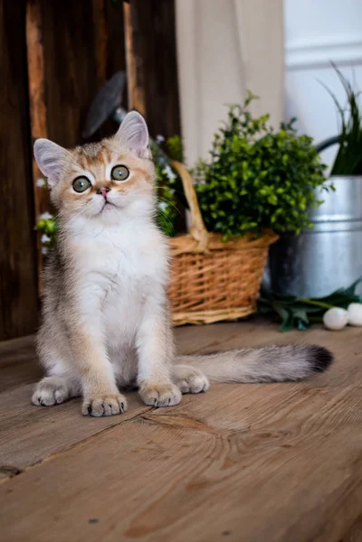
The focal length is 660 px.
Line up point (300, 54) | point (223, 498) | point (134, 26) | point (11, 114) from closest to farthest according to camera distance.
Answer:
point (223, 498) → point (11, 114) → point (134, 26) → point (300, 54)

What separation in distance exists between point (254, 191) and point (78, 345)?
135 cm

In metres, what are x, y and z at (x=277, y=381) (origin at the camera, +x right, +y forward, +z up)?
(0.25, 1.69, -0.28)

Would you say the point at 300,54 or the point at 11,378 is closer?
the point at 11,378

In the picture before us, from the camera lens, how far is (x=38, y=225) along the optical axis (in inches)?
101

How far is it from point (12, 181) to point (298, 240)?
127cm

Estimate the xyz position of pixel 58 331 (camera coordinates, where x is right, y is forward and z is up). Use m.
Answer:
(-0.31, 1.69, -0.16)

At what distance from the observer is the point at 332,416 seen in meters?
1.38

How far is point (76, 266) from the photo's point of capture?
158 cm

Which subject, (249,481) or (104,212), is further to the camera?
(104,212)

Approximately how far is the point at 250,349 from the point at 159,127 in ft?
6.36

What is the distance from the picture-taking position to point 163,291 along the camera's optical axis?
1628mm

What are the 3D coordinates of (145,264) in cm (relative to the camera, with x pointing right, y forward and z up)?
(-9, 159, 2)

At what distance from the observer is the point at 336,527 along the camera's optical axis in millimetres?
861

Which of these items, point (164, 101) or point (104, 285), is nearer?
point (104, 285)

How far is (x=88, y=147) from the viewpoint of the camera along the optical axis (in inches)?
65.9

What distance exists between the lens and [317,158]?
9.68ft

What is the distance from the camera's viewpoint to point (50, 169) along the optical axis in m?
1.66

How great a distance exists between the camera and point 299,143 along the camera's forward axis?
109 inches

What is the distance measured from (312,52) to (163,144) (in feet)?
3.91

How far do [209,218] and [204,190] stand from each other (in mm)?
122

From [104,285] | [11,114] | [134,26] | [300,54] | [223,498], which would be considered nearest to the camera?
[223,498]

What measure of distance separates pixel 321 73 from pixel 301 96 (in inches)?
6.8
